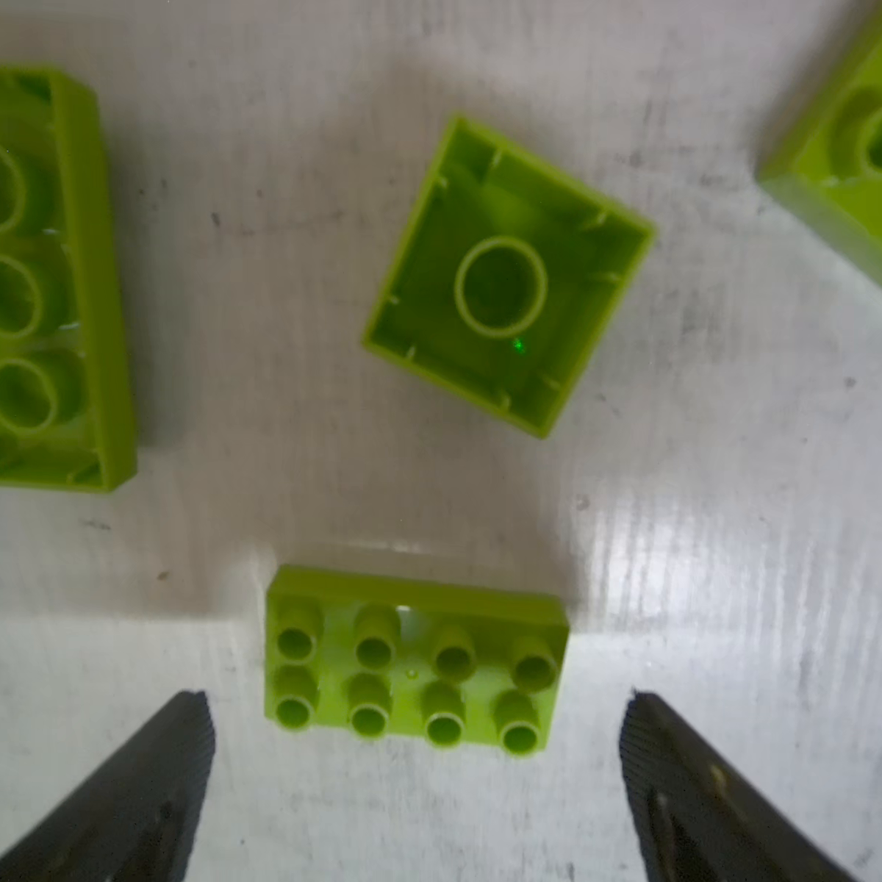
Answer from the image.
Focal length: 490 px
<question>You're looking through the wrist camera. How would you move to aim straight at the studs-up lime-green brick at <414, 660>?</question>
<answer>0.000 m left, then 0.004 m up</answer>
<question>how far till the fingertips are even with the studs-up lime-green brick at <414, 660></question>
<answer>0.009 m</answer>
